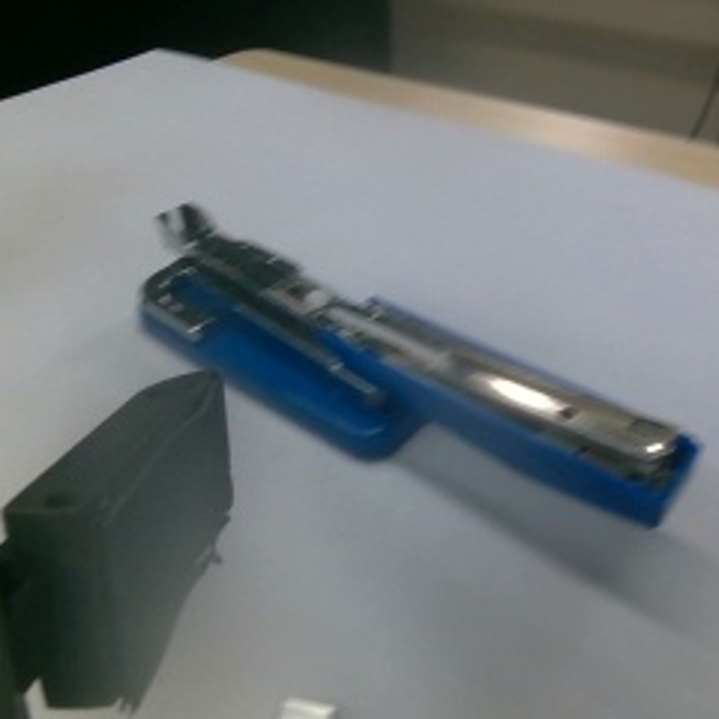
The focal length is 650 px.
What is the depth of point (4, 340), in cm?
26.3
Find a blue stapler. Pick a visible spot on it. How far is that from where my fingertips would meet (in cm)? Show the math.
Where the fingertips would meet: at (481, 396), depth ≈ 11.2 cm
Blue stapler: at (366, 372), depth ≈ 20.2 cm
Ahead = object depth - fingertip depth = 20.2 - 11.2 = 9.0 cm
Right of the fingertips ≈ -2.8 cm
Down from the fingertips ≈ -0.2 cm
Straight-line distance = sqrt(ahead^2 + right^2 + down^2) = sqrt(9.0^2 + (-2.8)^2 + (-0.2)^2) = 9.4 cm
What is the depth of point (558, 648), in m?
0.158
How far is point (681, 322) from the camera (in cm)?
25.0
